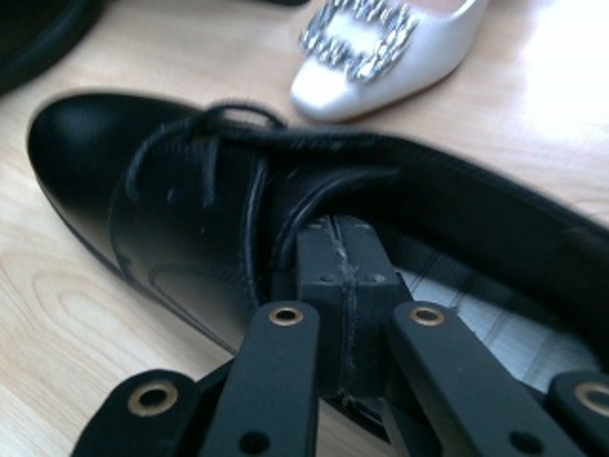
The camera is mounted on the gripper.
Of the two, the surface at (461, 42) and the surface at (313, 191), which one is farther back?
a: the surface at (313, 191)
b: the surface at (461, 42)
b: the surface at (461, 42)

How much more remote from the camera is the surface at (118, 71) than the surface at (233, 229)?
a: 18 cm
b: 34 cm
a: 18 cm

What's the depth to the surface at (303, 242)?
a: 6 cm
b: 9 cm
c: 4 cm
d: 14 cm
b: 9 cm

How much distance separates the camera from the surface at (577, 189)?
a: 43 cm
b: 9 cm
c: 19 cm
d: 94 cm
c: 19 cm

I want to know how far the surface at (265, 391) is from the camera.
a: 9 cm
b: 15 cm
c: 3 cm
d: 5 cm
d: 5 cm

